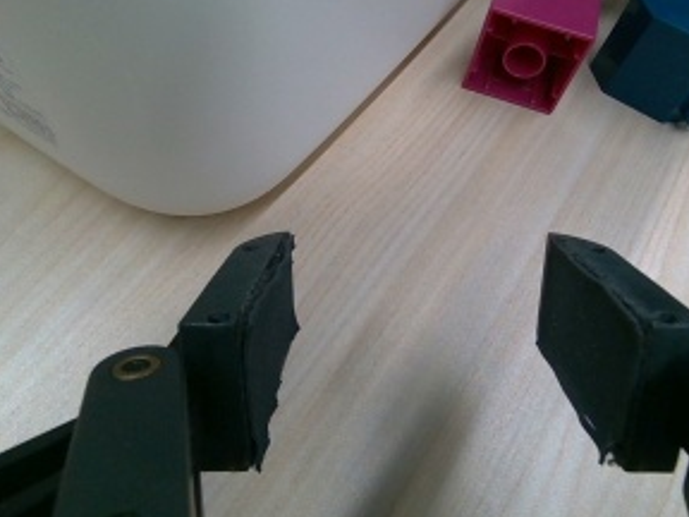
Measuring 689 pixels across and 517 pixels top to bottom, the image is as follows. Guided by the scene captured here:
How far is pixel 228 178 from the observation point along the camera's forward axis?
0.120 m

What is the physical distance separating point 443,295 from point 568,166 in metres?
0.064

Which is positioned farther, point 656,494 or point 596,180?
point 596,180

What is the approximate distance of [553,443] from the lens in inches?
4.80

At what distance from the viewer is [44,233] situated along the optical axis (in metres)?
0.140

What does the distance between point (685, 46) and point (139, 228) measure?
0.169 meters

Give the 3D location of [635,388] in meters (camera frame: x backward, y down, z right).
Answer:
(-0.059, 0.015, 0.034)

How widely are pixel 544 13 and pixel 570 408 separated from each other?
110 mm

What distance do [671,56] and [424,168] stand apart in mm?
87

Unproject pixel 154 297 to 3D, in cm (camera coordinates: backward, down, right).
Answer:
(-13.3, 1.0, -4.7)

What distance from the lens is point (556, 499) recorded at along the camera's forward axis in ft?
0.382

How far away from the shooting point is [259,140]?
0.381ft

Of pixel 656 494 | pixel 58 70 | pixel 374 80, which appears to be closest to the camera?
pixel 58 70

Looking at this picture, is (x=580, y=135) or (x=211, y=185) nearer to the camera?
(x=211, y=185)

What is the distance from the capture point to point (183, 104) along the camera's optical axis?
0.096 meters

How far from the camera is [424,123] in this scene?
165mm

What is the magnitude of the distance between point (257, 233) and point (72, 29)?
0.071m

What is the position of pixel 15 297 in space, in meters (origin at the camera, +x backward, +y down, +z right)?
(-0.132, 0.010, -0.080)

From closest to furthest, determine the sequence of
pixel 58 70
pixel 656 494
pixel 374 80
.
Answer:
pixel 58 70, pixel 656 494, pixel 374 80

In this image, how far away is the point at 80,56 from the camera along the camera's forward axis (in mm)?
85

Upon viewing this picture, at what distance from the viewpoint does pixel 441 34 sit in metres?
0.184

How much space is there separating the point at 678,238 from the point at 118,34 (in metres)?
0.156

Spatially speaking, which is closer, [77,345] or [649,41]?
[77,345]
